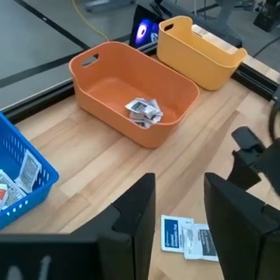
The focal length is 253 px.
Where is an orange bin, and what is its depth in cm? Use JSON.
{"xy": [102, 70], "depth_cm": 48.7}
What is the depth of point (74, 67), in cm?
41.1
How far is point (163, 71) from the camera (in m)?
0.472
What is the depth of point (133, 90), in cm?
51.5
